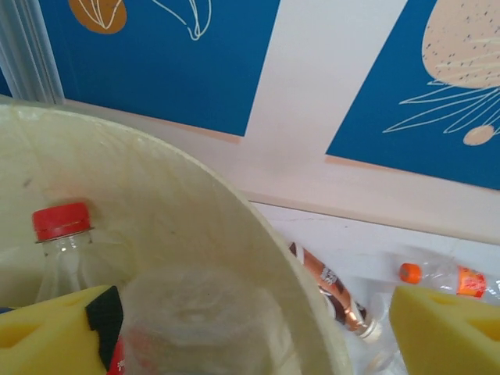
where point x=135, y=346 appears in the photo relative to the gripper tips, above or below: below
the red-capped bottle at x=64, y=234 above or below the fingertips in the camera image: above
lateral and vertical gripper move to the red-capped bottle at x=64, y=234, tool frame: 12cm to the left, 4cm down
